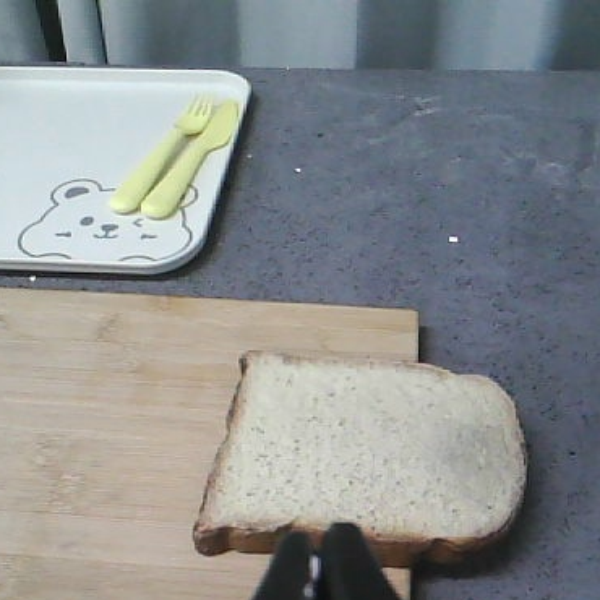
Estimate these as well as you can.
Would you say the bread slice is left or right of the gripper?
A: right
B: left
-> A
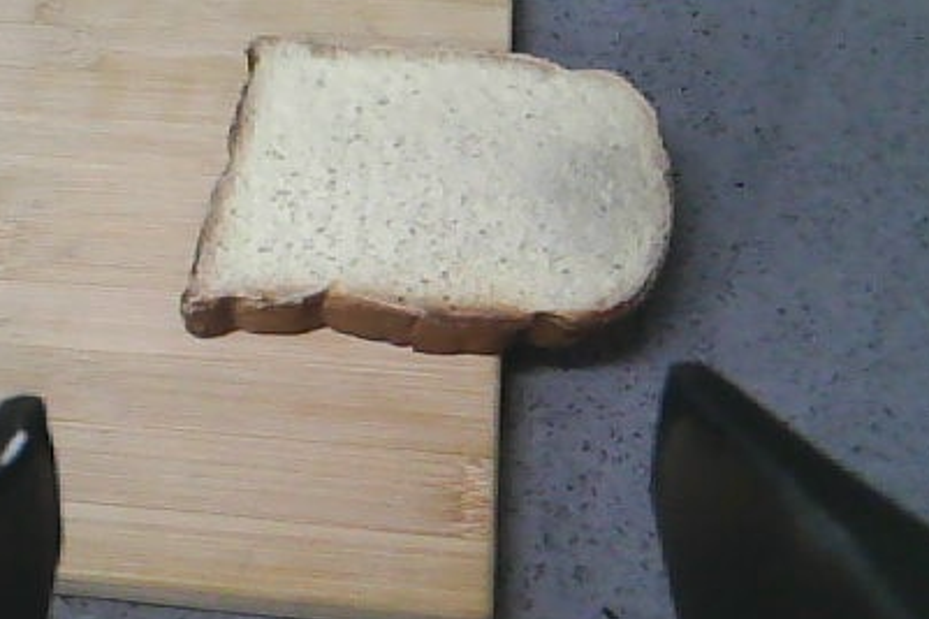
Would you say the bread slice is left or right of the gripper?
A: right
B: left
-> A
